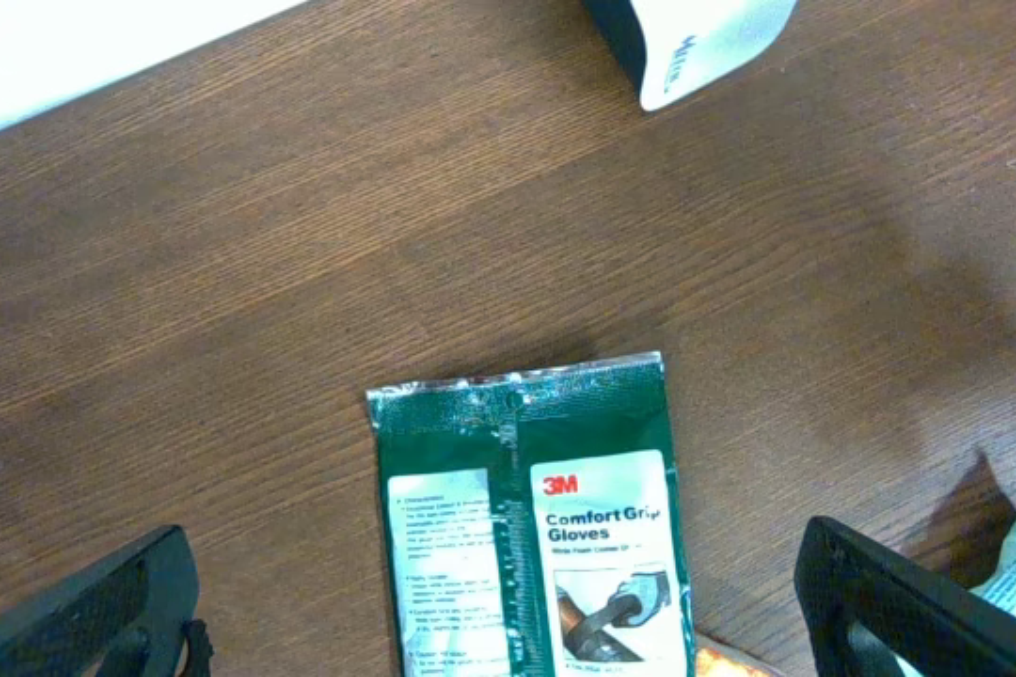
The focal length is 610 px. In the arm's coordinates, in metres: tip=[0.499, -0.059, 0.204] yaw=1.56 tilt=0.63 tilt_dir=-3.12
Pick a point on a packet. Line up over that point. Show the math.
Packet: pixel (525, 454)
Where the gripper would land: (505, 483)
Offset right in the image ≈ 0.010 m
Offset up in the image ≈ 0.014 m
Image right, in the arm's axes = (cos(yaw), sin(yaw)) = (cos(1.56), sin(1.56)) = (0.011, 1.000)
Image up, in the arm's axes = (-sin(yaw), cos(yaw)) = (-1.000, 0.011)
Move = offset right * image right + offset up * image up = 0.010 * (0.011, 1.000) + 0.014 * (-1.000, 0.011) = (-0.014, 0.010) m
Target = tip + move = (0.499, -0.059) + (-0.014, 0.010) = (0.485, -0.049) m
Distance to move = sqrt((-0.014)^2 + 0.010^2) = 0.017 m
Lined up to begin with (within 0.02 m)? 0.017 < 0.02, so yes
